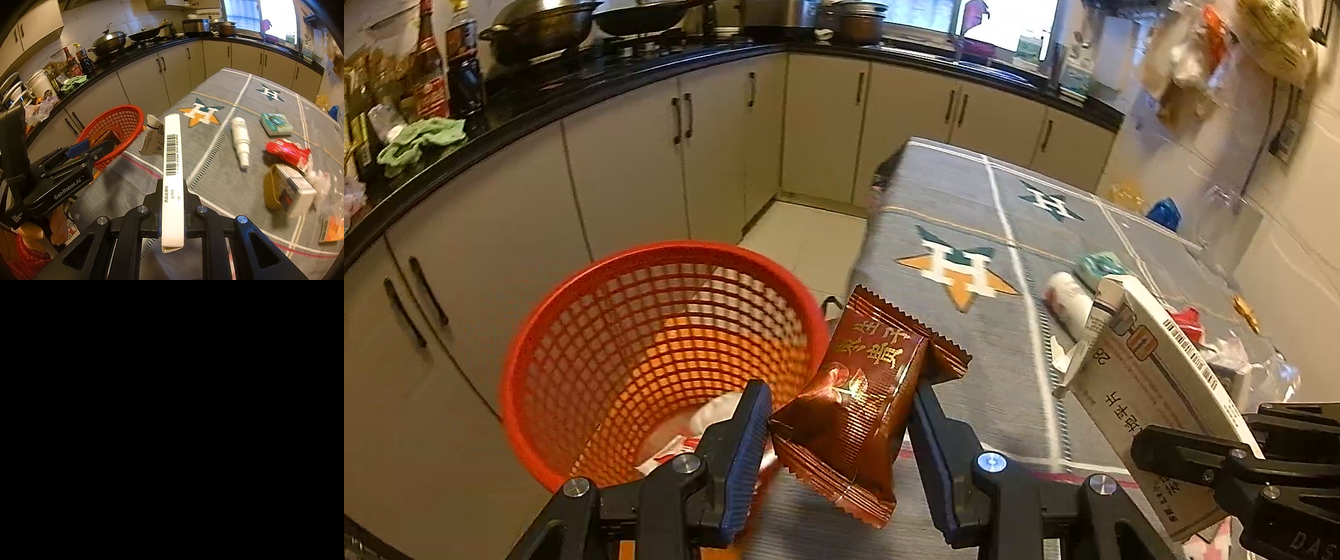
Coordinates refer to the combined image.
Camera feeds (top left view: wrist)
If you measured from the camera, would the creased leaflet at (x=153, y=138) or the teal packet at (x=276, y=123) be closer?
That would be the creased leaflet.
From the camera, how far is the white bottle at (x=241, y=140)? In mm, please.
191 mm, roughly.
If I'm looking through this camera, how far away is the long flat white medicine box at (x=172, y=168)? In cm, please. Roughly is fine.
Around 9 cm.
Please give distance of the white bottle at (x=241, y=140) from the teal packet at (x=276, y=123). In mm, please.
They're about 109 mm apart.
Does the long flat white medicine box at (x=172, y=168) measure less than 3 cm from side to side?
Yes
